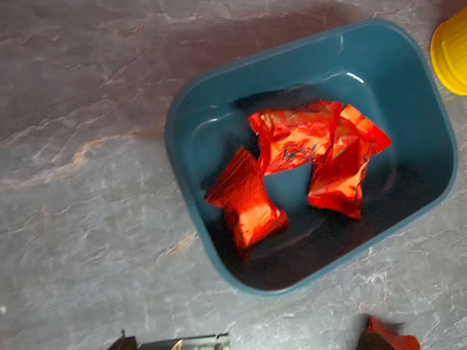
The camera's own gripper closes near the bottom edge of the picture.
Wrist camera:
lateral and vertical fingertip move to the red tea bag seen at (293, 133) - Right by 3.8 centimeters, up by 2.6 centimeters
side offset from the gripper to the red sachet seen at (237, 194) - Left by 1.0 centimeters
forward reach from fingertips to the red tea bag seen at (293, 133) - 16.9 centimeters
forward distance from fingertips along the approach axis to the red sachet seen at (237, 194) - 13.2 centimeters
